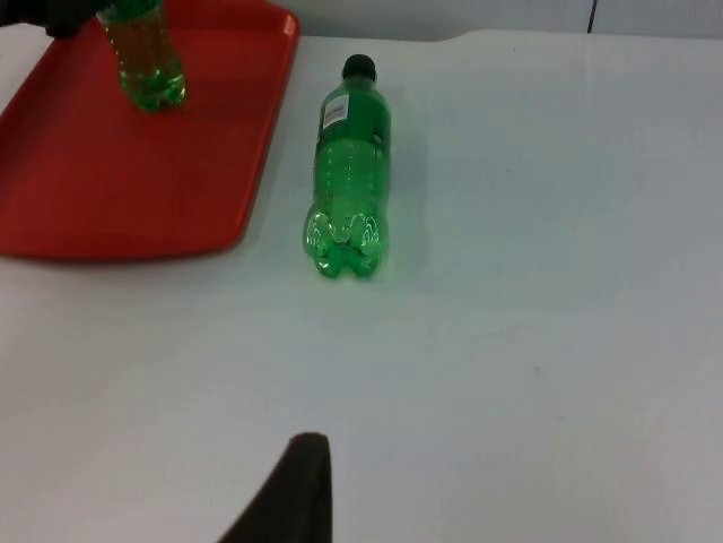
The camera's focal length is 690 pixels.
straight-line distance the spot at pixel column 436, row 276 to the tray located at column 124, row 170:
29.2 cm
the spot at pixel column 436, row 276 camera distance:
50.7 cm
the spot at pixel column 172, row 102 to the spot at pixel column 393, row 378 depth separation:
20.1 cm
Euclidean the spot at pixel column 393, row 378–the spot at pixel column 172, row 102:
36.8 cm
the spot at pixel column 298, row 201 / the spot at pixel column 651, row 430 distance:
31.3 cm
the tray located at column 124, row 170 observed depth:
60.1 cm
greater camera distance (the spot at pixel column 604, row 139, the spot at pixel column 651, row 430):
The spot at pixel column 604, row 139
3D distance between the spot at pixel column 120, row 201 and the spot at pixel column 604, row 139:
41.4 cm
